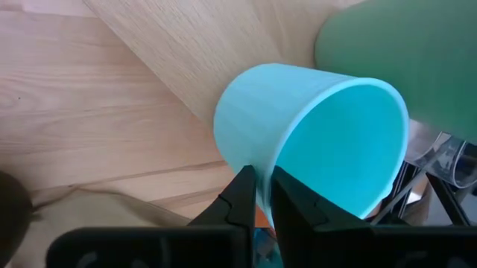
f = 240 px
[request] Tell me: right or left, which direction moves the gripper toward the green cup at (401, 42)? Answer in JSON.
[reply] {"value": "right"}
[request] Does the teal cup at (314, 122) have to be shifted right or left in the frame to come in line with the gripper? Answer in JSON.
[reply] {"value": "left"}
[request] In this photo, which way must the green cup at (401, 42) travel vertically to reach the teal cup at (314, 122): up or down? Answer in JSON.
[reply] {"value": "down"}
